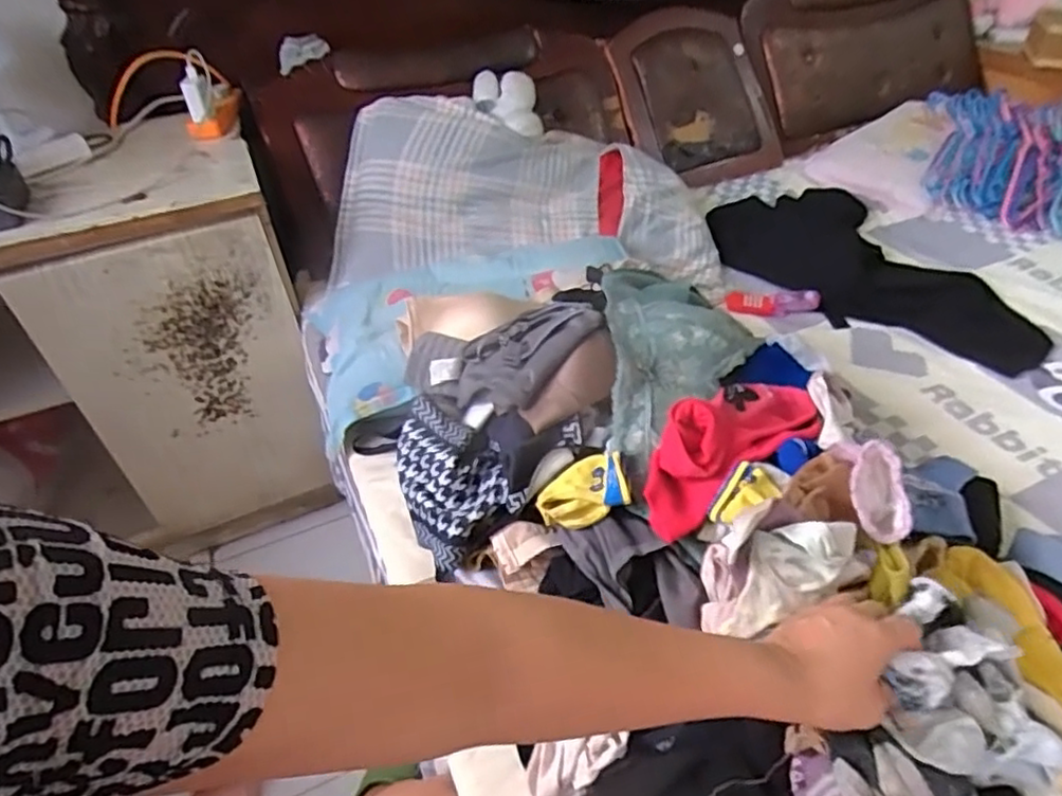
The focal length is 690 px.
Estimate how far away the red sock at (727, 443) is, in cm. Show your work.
Edge pixels: (648, 521), (809, 395)
Physical span ≈ 19.5 cm
Apparent span = √((809 - 648)² + (521 - 395)²) = 204 px
Distance from the camera = focal length × physical span / apparent span = 690 × 19.5 / 204 = 66.0 cm
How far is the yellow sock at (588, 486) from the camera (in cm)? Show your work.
Edge pixels: (540, 516), (624, 471)
Physical span ≈ 8.8 cm
Apparent span = √((624 - 540)² + (516 - 471)²) = 95 px
Distance from the camera = focal length × physical span / apparent span = 690 × 8.8 / 95 = 63.9 cm
